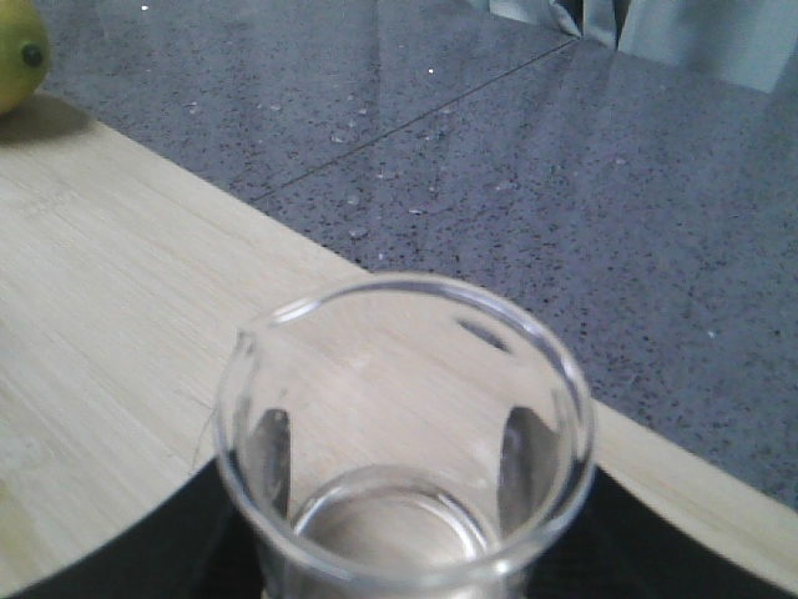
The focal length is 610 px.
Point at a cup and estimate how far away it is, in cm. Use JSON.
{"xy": [403, 424], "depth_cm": 12.3}
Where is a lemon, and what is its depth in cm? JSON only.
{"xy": [23, 34], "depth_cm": 22.5}
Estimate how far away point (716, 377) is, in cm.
19.2
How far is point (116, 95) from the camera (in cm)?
32.3
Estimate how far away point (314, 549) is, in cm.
7.0
